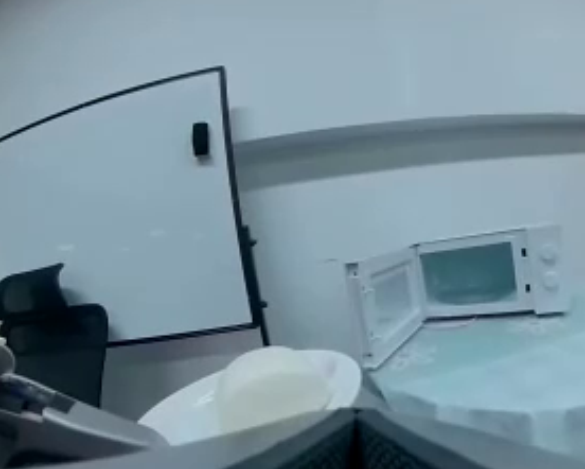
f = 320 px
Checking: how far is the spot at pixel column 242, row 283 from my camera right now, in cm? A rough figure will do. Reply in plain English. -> Looking through the camera, the spot at pixel column 242, row 283 is about 104cm away.
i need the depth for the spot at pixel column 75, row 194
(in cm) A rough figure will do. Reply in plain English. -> From where the picture was taken, the spot at pixel column 75, row 194 is about 111cm away.
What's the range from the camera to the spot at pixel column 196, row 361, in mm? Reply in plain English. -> The camera is separated from the spot at pixel column 196, row 361 by 1267mm.
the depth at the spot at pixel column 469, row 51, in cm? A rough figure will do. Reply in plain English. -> From where the picture was taken, the spot at pixel column 469, row 51 is about 114cm away.
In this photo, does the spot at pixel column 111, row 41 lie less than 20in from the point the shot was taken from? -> no
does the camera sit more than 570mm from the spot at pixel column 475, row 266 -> yes
